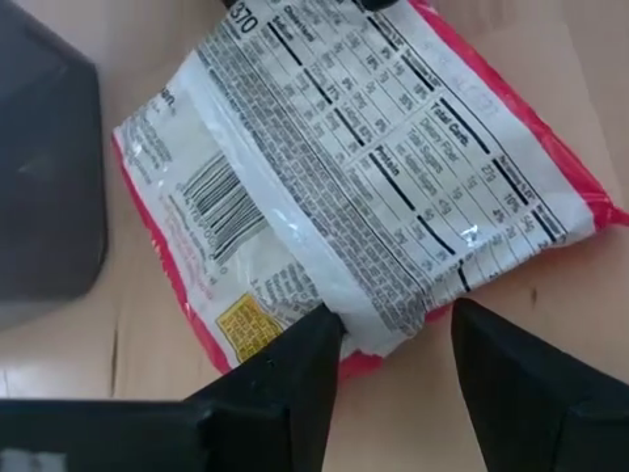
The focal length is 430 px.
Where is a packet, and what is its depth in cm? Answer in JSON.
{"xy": [353, 178], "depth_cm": 10.8}
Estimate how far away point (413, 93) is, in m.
0.107
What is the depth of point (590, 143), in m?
0.121
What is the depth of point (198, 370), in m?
0.152
